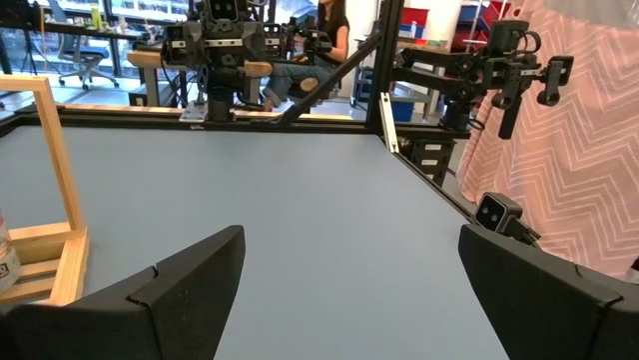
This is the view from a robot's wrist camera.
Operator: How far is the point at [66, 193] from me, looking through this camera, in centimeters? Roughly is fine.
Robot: 31 centimeters
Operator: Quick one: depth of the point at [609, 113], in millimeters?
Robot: 1727 millimeters
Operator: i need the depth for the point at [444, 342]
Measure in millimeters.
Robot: 287 millimeters
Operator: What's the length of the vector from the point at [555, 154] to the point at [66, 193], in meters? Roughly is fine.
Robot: 2.38 meters
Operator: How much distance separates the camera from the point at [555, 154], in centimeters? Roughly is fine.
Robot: 198 centimeters
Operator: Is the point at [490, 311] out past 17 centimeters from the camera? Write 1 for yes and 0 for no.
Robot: 0
